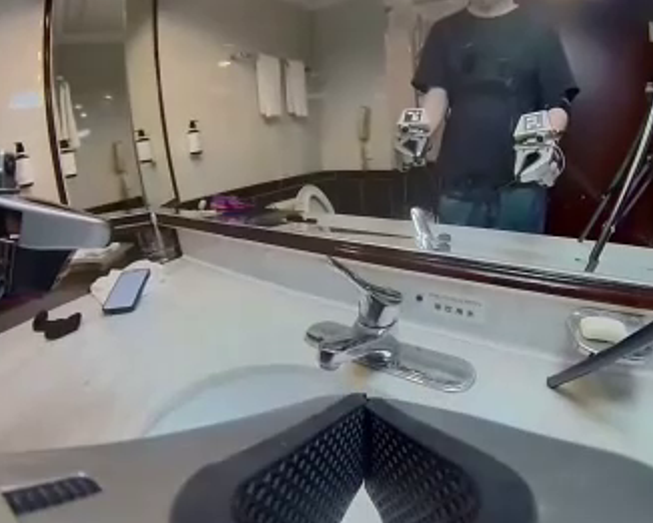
Operator: Which is the more faraway one, the spot at (247, 357) or the soap dish seen at (603, 331)?
Robot: spot at (247, 357)
Operator: Depth estimate for the spot at (443, 221), please. Give it in mm. No need to be exact. Digits only.
Robot: 1047
Operator: Tell me if the faucet seen at (379, 327) is nearer to the camera than 200 mm. Return a boolean.
Robot: false
Operator: Quick one: depth of the spot at (391, 129)? Give it in mm. No need to be exact. Digits only.
Robot: 1815
Operator: What's the depth to the spot at (287, 353)? Give it in mm. No need to be exact. Digits only.
Robot: 467
Operator: Depth to the spot at (443, 301), please. Give it in mm. No need to be exact. Digits only.
Robot: 432
Operator: Let me know the depth of the spot at (197, 357). Give it in mm. No need to be exact. Digits only.
Robot: 474
